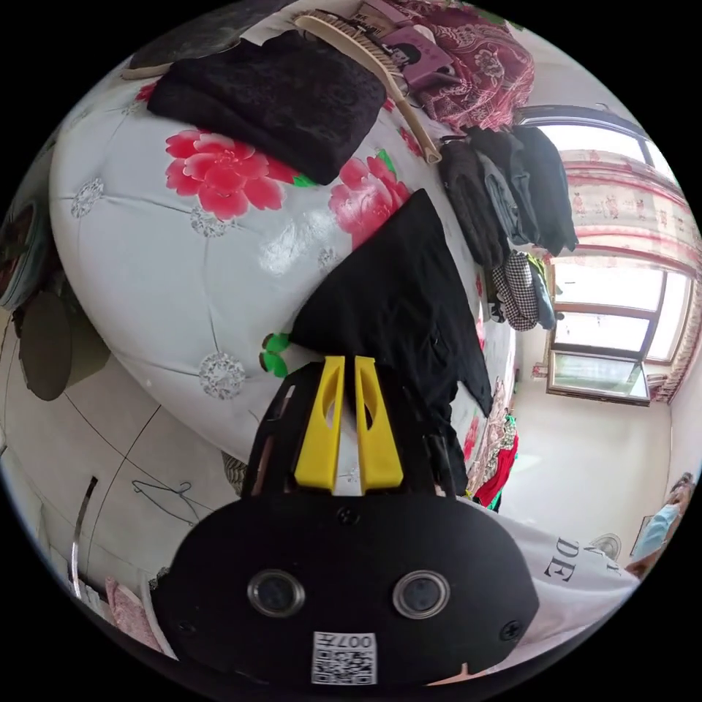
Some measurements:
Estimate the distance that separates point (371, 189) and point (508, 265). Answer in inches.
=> 23.8 in
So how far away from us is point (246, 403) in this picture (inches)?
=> 5.6 in
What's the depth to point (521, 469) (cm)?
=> 165.5 cm
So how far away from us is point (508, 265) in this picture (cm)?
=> 53.9 cm
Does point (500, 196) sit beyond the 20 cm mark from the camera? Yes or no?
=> yes
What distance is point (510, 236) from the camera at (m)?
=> 0.452 m
